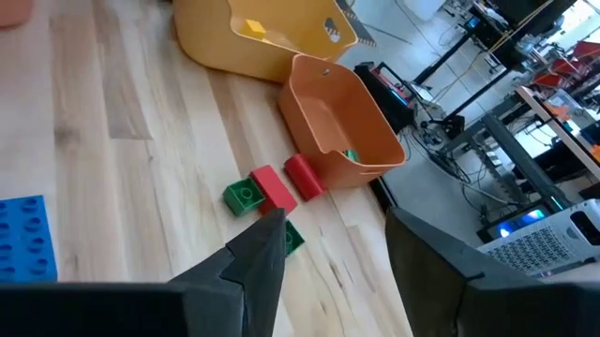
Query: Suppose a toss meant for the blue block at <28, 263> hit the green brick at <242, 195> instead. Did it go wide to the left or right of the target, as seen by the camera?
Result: right
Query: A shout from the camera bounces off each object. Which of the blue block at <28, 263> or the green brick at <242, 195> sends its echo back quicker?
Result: the blue block
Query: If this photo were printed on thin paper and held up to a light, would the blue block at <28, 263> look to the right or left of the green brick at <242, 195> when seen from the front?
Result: left
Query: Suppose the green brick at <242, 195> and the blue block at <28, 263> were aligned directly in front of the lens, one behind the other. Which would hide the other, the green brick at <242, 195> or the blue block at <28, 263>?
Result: the blue block
